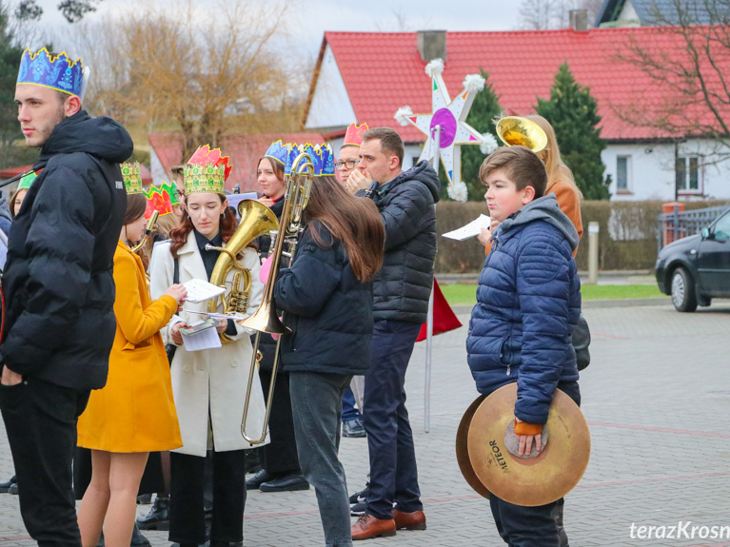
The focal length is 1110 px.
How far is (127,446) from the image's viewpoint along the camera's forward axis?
16.1 ft

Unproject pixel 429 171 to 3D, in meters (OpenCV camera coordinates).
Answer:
(0.37, -0.58, 6.36)

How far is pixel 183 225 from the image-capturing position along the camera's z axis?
569 cm

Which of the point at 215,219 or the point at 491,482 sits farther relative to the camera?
the point at 215,219

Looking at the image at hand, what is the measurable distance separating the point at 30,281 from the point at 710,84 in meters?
37.9

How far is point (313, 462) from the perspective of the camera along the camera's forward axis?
4.84m

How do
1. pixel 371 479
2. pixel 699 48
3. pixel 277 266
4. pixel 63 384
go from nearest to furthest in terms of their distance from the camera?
pixel 63 384 < pixel 277 266 < pixel 371 479 < pixel 699 48

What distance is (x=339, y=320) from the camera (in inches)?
192

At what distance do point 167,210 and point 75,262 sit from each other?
157 inches

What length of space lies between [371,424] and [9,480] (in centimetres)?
286

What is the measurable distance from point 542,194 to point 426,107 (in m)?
37.2

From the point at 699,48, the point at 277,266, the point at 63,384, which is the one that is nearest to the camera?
the point at 63,384

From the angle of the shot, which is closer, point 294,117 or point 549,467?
point 549,467

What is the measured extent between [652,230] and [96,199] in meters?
26.5

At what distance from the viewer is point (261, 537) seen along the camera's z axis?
5.92 metres

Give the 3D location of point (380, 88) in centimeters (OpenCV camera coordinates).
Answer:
(57, -691, 4172)

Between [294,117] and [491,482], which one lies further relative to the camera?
[294,117]

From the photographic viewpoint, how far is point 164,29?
3533 cm

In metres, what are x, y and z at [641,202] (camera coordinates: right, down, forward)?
(7.18, -1.86, 29.00)

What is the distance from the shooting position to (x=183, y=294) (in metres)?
5.17

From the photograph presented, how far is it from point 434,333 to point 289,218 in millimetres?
3651

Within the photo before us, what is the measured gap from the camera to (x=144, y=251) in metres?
7.30

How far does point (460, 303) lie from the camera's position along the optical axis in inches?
788
